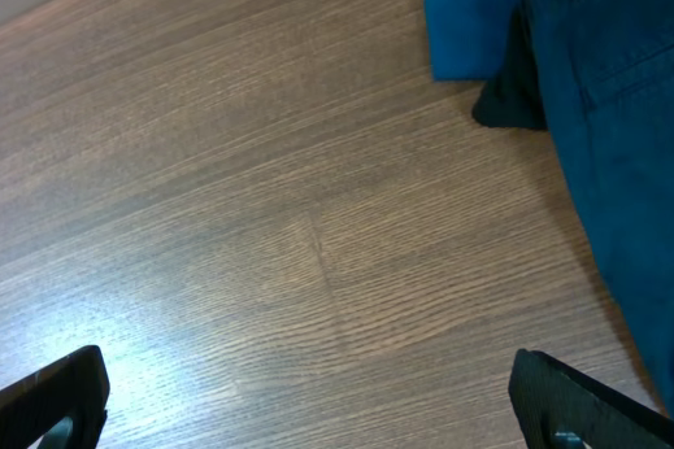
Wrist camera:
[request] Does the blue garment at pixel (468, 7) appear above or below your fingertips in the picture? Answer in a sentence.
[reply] In the picture, the blue garment at pixel (468, 7) is above the fingertips.
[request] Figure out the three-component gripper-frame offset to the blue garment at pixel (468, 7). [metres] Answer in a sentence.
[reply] Travel 0.099 m to the right, 0.081 m up and 0.241 m forward.
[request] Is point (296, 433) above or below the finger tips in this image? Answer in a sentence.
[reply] Point (296, 433) appears below the finger tips in the image.
